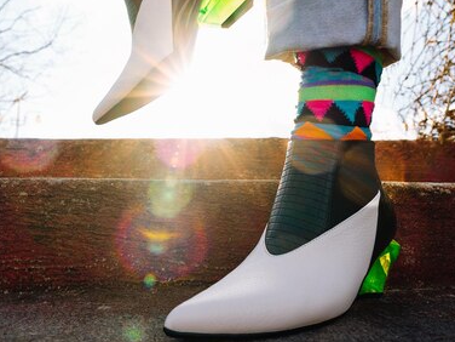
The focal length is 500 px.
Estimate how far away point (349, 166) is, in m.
0.578
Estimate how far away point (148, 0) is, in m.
0.661
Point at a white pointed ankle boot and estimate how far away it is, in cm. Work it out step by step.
Pixel: (305, 252)
Opposite edges: (218, 335), (375, 170)
Apparent span = √((375 − 218)² + (335 − 170)²) = 228 px
True span ≈ 24.8 cm
Depth = focal length × true span / apparent span = 500 × 24.8 / 228 = 54.4 cm
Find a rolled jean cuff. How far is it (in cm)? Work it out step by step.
Pixel: (335, 21)
Opposite edges: (268, 28), (401, 15)
Apparent span = √((401 − 268)² + (28 − 15)²) = 134 px
True span ≈ 14.4 cm
Depth = focal length × true span / apparent span = 500 × 14.4 / 134 = 53.7 cm
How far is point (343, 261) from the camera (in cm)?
54.1
